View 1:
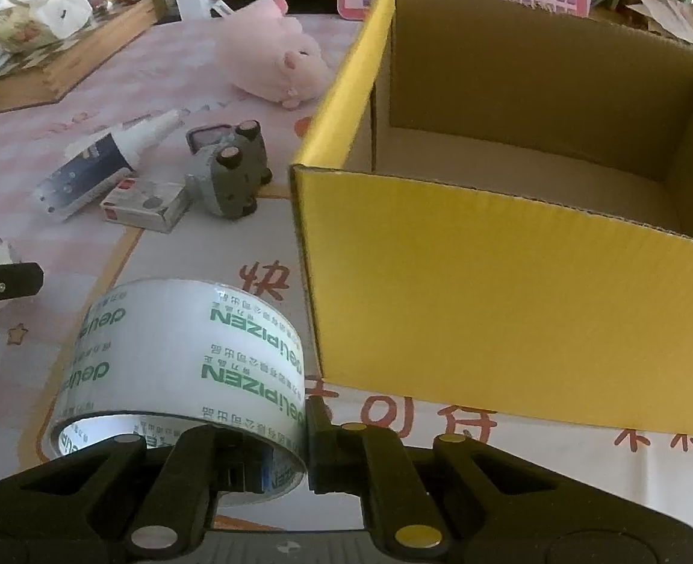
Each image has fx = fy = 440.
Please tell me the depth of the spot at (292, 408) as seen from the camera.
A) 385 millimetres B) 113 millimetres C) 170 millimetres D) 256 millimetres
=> B)
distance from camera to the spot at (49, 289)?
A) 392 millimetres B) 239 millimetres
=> B)
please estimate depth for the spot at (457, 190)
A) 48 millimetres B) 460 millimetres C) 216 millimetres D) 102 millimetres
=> D)
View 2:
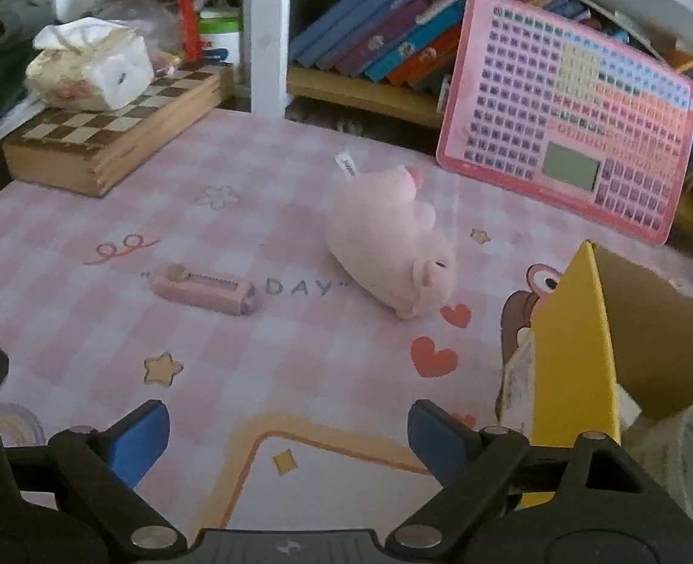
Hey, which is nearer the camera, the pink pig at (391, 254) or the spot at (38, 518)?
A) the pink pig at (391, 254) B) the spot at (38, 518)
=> B)
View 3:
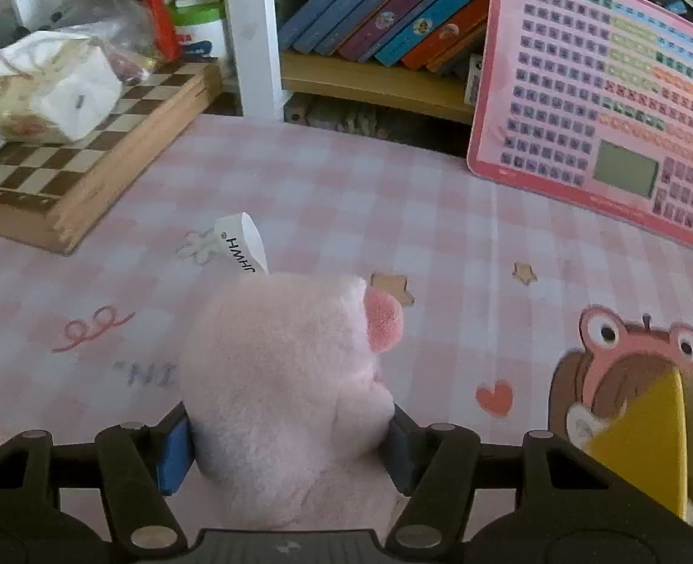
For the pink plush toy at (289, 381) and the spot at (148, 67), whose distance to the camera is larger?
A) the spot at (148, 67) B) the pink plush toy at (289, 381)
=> A)
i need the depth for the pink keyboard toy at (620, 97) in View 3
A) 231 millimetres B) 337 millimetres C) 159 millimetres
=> B)
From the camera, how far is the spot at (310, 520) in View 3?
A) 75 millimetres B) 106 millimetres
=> B)
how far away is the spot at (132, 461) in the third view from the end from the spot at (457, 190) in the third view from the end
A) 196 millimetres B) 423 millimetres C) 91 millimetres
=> C)
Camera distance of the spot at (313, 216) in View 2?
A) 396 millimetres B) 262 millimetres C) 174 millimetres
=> A)
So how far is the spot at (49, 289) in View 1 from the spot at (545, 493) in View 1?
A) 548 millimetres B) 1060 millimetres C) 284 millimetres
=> C)
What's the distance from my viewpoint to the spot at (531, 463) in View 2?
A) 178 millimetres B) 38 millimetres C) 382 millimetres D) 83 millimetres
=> D)
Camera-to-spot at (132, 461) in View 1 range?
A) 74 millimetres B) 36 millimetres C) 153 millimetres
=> A)
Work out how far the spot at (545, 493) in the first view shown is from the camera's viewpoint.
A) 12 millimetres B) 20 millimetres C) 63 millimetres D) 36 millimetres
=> C)
